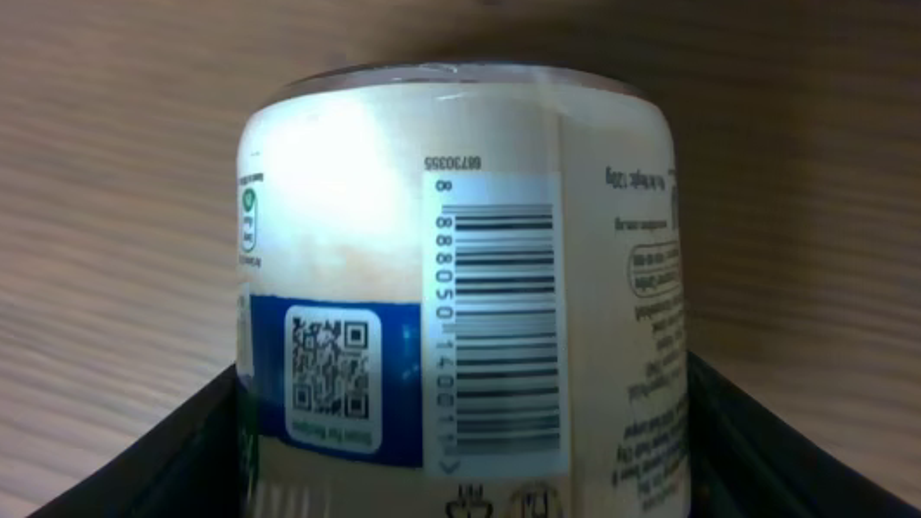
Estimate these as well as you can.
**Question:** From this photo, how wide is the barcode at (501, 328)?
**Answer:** about 0.015 m

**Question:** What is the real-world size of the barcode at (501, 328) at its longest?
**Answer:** about 0.030 m

